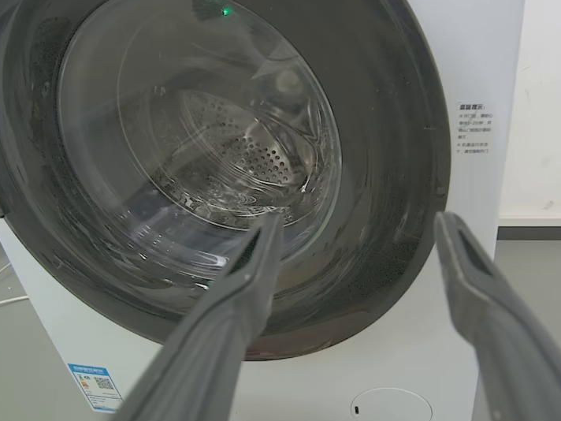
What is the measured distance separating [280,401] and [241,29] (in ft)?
1.617

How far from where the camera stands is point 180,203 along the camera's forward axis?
1.678 ft

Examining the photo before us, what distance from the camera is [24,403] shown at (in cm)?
80.4

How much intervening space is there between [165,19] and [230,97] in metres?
0.091

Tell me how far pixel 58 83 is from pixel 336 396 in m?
0.498

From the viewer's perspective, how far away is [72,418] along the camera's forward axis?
2.450 ft

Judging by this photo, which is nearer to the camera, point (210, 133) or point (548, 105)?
point (210, 133)

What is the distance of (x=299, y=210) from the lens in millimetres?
438

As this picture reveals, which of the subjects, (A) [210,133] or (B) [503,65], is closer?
(B) [503,65]

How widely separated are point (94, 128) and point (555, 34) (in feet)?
2.846

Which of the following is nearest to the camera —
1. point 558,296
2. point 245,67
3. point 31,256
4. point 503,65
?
point 503,65

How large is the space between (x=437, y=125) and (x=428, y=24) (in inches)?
3.41

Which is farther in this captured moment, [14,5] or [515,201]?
[515,201]

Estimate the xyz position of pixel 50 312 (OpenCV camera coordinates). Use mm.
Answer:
(-319, 143, 608)

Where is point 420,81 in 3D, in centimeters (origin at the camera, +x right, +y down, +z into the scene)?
(10.2, -9.6, 27.4)

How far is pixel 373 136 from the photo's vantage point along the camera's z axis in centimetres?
31.9

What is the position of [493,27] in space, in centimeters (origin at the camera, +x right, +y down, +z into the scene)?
(16.8, -14.7, 28.3)

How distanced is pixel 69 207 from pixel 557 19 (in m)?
0.926

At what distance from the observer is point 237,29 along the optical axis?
362mm

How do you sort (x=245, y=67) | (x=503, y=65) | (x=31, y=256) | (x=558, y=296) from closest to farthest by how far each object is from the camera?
1. (x=503, y=65)
2. (x=245, y=67)
3. (x=31, y=256)
4. (x=558, y=296)

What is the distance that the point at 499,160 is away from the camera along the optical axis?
1.074ft

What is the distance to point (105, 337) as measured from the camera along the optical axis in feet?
1.977

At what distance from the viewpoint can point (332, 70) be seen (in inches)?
12.16
